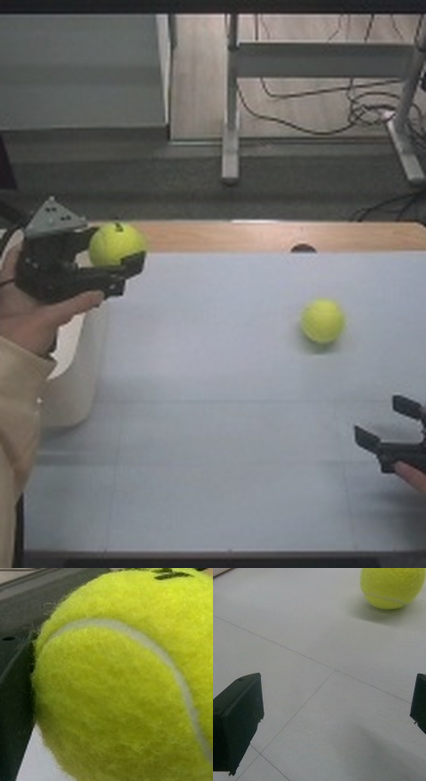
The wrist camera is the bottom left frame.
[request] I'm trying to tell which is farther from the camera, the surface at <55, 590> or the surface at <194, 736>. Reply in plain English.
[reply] Measured from the camera, the farther of the surface at <55, 590> and the surface at <194, 736> is the surface at <55, 590>.
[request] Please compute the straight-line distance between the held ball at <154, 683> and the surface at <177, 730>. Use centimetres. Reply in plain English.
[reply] Between the held ball at <154, 683> and the surface at <177, 730>, the distance is 1.3 centimeters.
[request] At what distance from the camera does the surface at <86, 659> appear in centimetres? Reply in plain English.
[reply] The surface at <86, 659> is at a depth of 8.2 centimeters.
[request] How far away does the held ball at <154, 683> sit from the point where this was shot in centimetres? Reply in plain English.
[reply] The camera's distance to the held ball at <154, 683> comes out to 7.7 centimeters.
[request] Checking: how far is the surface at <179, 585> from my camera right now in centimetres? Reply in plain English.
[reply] In this image, the depth of the surface at <179, 585> is roughly 8.6 centimeters.
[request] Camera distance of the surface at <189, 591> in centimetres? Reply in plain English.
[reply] The surface at <189, 591> lies at roughly 8.5 centimeters from the camera.
